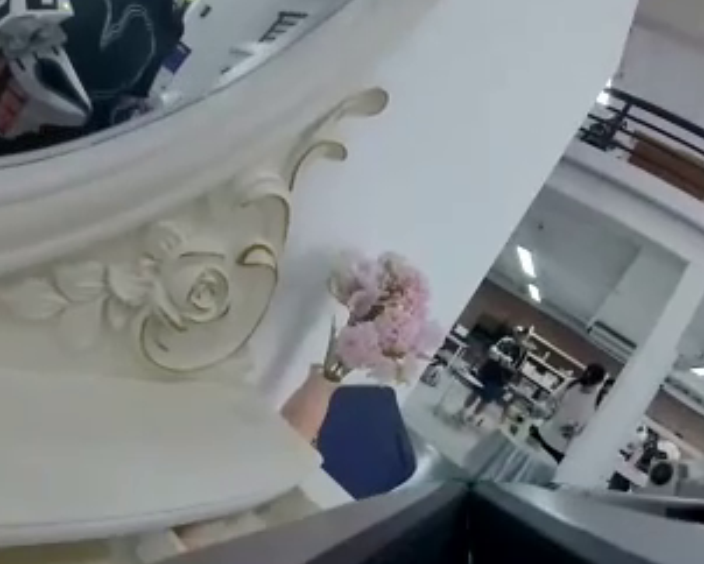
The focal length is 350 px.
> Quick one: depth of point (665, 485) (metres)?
0.144 m
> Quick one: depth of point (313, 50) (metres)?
0.245 m
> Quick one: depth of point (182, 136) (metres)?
0.219 m
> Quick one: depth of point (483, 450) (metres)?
2.349 m
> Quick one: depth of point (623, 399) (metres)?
1.938 m
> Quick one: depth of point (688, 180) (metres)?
2.165 m
